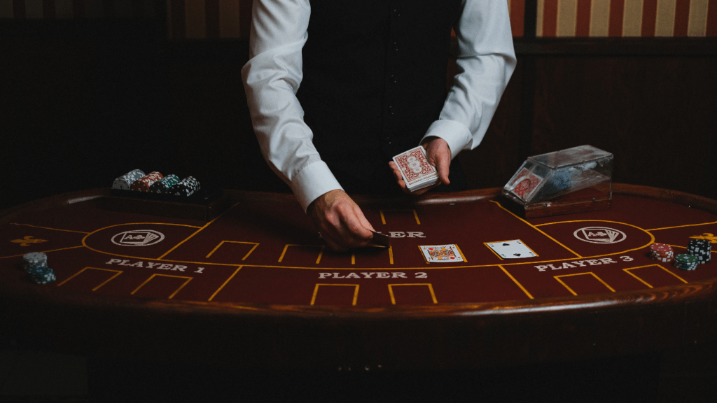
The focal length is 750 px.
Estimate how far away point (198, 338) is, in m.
1.14
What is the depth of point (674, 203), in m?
1.69
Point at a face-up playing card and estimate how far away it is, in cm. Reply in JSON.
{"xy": [511, 250], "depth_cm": 137.8}
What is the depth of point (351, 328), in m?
1.12
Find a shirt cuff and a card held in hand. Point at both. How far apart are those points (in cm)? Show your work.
Shirt cuff: pixel (314, 182), depth ~ 144.5 cm
Card held in hand: pixel (416, 168), depth ~ 155.3 cm
Gap in the image plane ~ 21.0 cm
Depth gap = 155.3 - 144.5 = 10.8 cm
Distance = sqrt(gap in the image plane**2 + depth gap**2) = sqrt(21.0**2 + 10.8**2) = 23.6 cm
